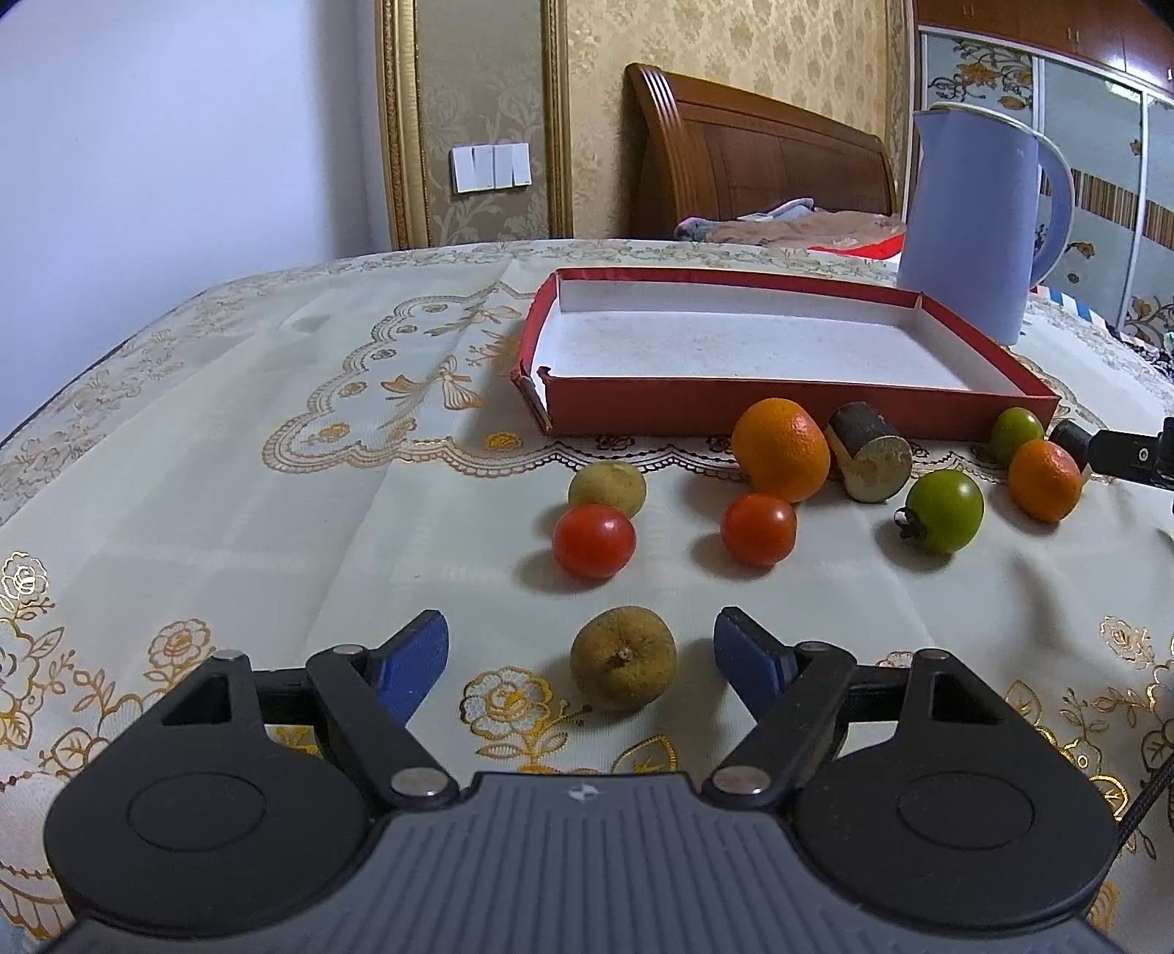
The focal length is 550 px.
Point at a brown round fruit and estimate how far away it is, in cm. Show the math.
Pixel: (624, 665)
Endpoints: (578, 689), (669, 630)
Span in the image = √((669 - 578)² + (689 - 630)²) = 108 px
Actual span ≈ 2.9 cm
Distance from the camera = focal length × actual span / span in the image = 550 × 2.9 / 108 = 14.8 cm
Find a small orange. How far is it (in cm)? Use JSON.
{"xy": [1046, 478], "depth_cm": 19.3}
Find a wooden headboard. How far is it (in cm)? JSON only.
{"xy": [756, 162], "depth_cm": 135.6}
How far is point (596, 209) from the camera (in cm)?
117.9
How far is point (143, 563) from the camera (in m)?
0.188
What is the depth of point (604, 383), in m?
0.235
